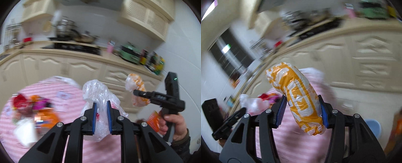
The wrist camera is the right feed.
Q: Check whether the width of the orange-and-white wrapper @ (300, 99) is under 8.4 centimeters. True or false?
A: True.
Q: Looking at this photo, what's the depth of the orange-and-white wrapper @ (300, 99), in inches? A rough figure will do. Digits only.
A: 4
